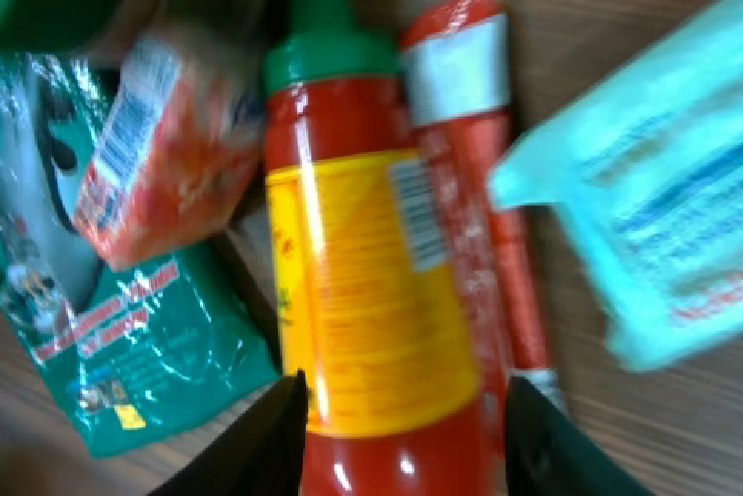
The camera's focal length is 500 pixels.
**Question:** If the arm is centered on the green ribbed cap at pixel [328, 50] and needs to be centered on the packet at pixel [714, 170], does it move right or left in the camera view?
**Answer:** right

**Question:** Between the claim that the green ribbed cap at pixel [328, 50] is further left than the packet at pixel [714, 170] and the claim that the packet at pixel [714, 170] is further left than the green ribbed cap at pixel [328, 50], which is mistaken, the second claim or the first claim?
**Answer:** the second claim

